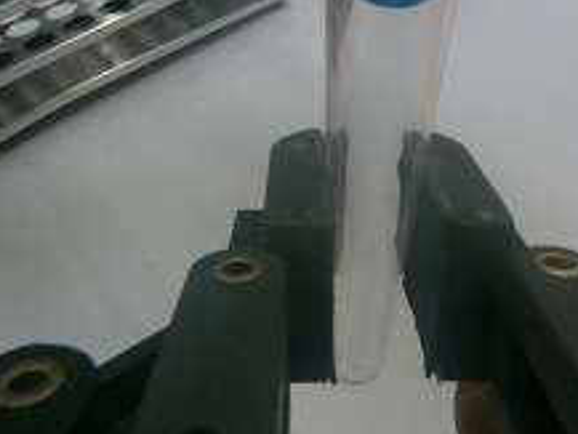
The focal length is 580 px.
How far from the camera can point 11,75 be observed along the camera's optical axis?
0.997ft

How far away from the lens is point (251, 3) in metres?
0.368

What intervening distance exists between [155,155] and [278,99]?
0.236 ft

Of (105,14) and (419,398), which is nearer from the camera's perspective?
(419,398)

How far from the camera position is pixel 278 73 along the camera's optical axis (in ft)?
1.091

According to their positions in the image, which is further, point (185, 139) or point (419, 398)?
point (185, 139)

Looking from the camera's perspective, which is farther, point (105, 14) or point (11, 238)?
point (105, 14)

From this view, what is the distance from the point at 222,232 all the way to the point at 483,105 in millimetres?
143

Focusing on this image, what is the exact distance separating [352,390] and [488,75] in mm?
187

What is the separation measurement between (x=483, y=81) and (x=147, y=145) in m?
0.180

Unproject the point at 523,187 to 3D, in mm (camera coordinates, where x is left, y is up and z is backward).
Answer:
(-100, 13, -242)

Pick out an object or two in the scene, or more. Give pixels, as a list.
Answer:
- blue-capped tube (384, 118)

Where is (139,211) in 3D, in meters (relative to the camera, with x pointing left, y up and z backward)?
(0.069, 0.003, -0.274)

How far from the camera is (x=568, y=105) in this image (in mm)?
271

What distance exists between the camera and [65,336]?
0.766 ft

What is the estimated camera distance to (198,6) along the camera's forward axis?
0.356 metres

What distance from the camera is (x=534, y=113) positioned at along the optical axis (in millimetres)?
271

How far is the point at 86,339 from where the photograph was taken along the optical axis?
0.756 ft
